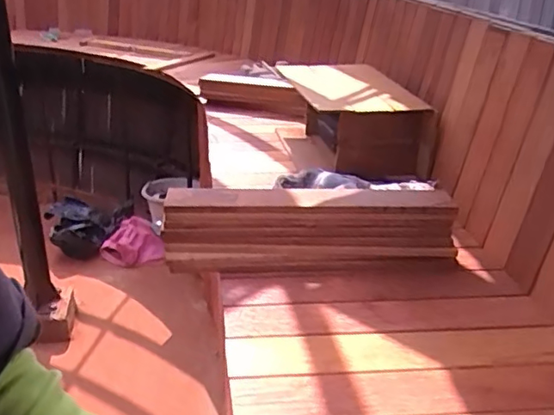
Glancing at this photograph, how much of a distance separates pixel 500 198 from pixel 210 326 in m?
1.328

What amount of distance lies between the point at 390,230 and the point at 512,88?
31.4cm

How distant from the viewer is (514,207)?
0.903 meters

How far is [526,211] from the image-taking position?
882 millimetres

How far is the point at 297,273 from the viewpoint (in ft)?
2.635

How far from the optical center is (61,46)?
233.1cm

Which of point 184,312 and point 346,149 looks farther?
point 184,312

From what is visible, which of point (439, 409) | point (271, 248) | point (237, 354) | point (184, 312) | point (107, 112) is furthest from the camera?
point (107, 112)

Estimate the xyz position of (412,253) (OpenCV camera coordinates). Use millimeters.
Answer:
(197, 68, 833)

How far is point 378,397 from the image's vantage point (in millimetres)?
601

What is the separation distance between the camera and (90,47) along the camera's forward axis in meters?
2.246

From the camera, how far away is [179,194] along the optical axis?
32.04 inches

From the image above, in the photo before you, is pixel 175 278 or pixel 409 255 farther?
pixel 175 278

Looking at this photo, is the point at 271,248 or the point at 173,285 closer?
the point at 271,248

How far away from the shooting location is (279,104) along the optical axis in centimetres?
149.4

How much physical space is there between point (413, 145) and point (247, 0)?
1.199 metres

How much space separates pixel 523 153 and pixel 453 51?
33.6cm

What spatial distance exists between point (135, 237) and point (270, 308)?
1.699 metres

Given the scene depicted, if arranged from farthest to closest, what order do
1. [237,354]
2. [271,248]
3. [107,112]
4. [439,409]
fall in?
[107,112], [271,248], [237,354], [439,409]

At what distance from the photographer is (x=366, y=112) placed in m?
1.049

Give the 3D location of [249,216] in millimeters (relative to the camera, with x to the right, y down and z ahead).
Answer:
(-40, 13, 802)

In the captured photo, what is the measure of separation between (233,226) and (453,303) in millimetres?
317

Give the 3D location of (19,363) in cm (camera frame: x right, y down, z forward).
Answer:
(-16.0, 9.7, 34.5)
